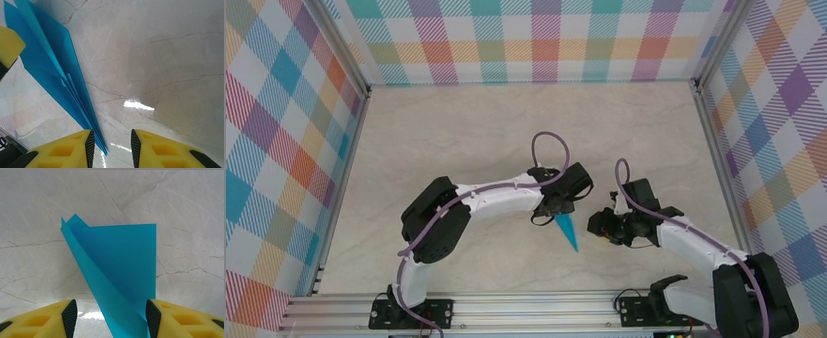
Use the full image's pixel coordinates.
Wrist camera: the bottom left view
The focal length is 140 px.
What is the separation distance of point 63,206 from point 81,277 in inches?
2.45

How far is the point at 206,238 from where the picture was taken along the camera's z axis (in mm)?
135

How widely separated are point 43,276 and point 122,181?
0.350 feet

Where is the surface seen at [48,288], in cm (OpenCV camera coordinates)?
(-5.3, 3.0, 11.9)

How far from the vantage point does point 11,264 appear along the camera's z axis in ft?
0.371

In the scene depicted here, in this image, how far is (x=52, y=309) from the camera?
2.92 inches

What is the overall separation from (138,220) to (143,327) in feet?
0.320

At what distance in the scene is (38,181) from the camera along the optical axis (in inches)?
4.36

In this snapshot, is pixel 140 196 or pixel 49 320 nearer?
pixel 49 320

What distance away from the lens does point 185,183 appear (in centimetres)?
12.8

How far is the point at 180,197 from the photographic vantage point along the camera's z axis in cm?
12.8

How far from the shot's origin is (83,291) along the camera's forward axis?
0.403 ft

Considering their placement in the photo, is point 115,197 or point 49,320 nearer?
point 49,320

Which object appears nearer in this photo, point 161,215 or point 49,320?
point 49,320

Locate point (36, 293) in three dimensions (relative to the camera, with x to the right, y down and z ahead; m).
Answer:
(-0.064, 0.034, 0.118)

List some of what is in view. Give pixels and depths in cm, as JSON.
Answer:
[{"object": "plane", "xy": [119, 264], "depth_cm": 12.4}]

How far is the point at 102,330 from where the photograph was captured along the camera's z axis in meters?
0.128
